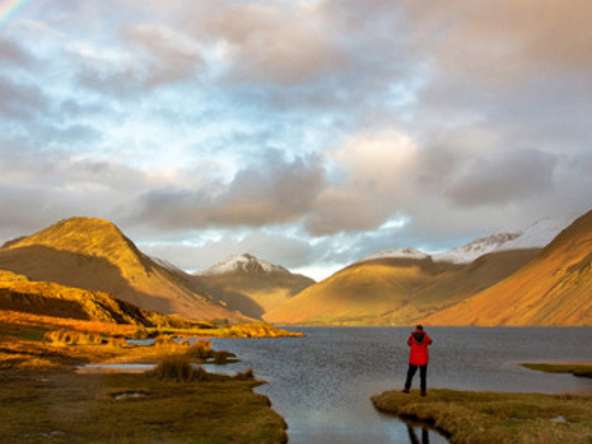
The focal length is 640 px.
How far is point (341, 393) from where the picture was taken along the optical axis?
35124 mm

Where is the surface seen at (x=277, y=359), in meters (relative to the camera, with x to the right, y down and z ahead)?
(-1.41, 13.89, 66.36)

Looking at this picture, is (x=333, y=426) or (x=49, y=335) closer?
(x=333, y=426)

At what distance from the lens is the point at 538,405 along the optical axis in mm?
23108

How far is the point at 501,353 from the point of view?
71.8 m

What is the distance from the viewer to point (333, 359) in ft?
217

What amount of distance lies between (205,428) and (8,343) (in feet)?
114

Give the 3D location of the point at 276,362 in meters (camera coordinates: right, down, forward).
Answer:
(-1.44, 13.11, 61.31)

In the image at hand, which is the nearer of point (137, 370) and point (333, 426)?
point (333, 426)

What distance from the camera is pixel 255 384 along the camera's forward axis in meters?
36.4

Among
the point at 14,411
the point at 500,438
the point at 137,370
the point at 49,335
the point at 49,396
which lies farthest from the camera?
the point at 49,335

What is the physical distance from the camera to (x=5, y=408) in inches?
842

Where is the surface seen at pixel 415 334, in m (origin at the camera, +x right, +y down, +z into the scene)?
(4.95, 4.61, 25.89)

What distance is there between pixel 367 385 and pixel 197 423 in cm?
2143

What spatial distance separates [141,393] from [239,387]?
6.24 meters

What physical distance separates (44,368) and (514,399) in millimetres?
24784

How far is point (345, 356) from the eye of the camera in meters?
72.3

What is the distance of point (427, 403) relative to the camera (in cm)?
2500

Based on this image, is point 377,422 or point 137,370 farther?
point 137,370

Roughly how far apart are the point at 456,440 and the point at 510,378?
79.1ft

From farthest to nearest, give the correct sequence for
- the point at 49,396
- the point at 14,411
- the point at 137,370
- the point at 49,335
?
the point at 49,335 > the point at 137,370 > the point at 49,396 > the point at 14,411

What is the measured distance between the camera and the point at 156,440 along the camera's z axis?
16.7 meters

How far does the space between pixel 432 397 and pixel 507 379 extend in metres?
15.2
